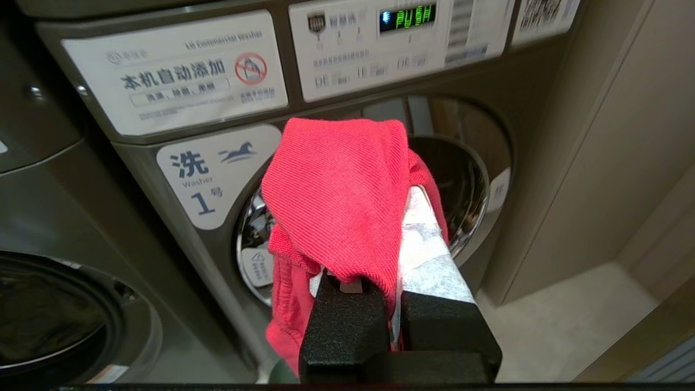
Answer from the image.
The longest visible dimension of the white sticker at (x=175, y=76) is 8 in.
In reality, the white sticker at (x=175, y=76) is 4 in wide.
